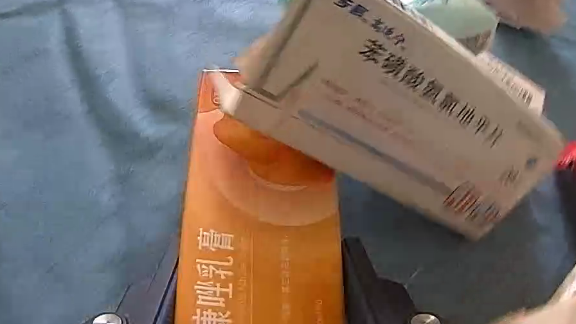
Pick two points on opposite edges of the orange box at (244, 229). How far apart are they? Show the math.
Actual size ≈ 4.3 cm
Endpoints: (180, 225), (341, 235)
Size in the image = √((341 - 180)² + (235 - 225)²) = 161 px
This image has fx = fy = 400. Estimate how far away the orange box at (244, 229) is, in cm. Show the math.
Depth = focal length · actual size / size in the image = 400 · 4.3 / 161 = 10.7 cm
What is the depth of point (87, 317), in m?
0.109
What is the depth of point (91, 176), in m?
0.138
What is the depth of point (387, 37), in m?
0.092
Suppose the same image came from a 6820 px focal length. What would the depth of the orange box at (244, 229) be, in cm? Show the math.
Depth = focal length · actual size / size in the image = 6820 · 4.3 / 161 = 182.1 cm
